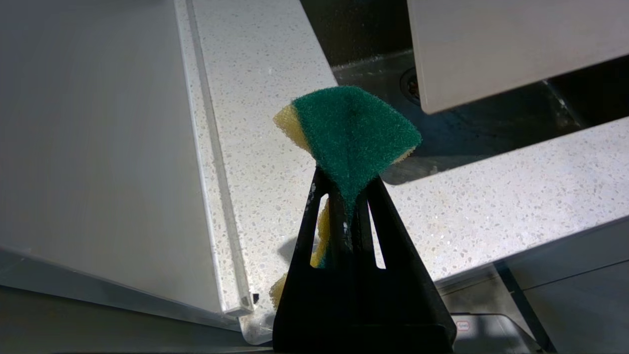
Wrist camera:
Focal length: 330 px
Operator: Let me know whether the spot at 222,313 is farther from the camera than 60 cm. Yes or no?
Robot: No
Operator: Need to know if the spot at 199,53 is further from the camera than the spot at 241,281. Yes or no?
Robot: Yes
Operator: Give me the range from the camera to the spot at 552,202.
Robot: 31.0 cm
Operator: Estimate the camera's range to the spot at 228,13.
Robot: 47.6 cm
Operator: Tell me the distance from the viewpoint to the spot at 225,50.
Robot: 44.0 cm
Operator: In this picture, how far from the camera is the spot at 627,145?
Robot: 33.9 cm
